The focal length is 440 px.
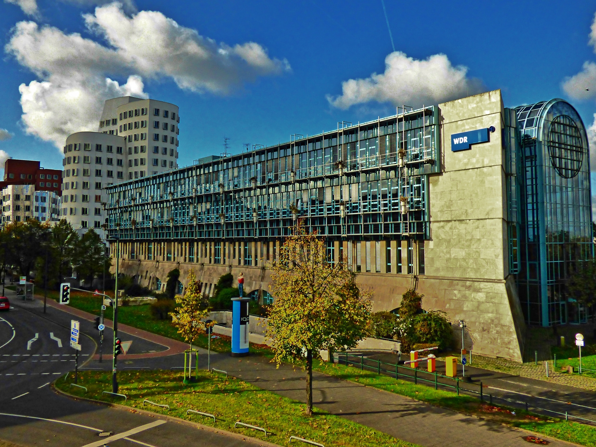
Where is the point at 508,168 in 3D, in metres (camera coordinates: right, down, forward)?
(20.18, -5.26, 42.28)

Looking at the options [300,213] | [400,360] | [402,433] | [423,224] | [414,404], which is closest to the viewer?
[402,433]

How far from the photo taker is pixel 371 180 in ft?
156

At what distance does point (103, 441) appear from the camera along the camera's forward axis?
1852cm

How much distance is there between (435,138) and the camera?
137 feet

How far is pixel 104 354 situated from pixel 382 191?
30508 mm

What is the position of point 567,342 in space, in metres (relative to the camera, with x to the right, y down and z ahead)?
(24.09, 10.69, 39.47)

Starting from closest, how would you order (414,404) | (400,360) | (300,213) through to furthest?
1. (414,404)
2. (400,360)
3. (300,213)

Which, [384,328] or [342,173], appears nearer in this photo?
[384,328]

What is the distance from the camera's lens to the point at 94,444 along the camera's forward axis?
18.2 m

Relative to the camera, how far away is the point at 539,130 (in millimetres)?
45879

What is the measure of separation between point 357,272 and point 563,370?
2156 cm

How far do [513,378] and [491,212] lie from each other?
563 inches

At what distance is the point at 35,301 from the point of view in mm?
68068

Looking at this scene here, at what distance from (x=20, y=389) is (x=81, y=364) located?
6749mm

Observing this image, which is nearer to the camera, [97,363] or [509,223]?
[97,363]

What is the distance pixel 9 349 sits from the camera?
3837 centimetres

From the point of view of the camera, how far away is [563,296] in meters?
45.1

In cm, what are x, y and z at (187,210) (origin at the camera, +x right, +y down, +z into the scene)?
(-2008, -244, 7991)

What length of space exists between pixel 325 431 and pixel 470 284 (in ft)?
78.1

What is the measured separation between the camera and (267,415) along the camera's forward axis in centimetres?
2106

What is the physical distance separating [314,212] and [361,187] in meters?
8.05

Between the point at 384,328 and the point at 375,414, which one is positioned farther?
the point at 384,328
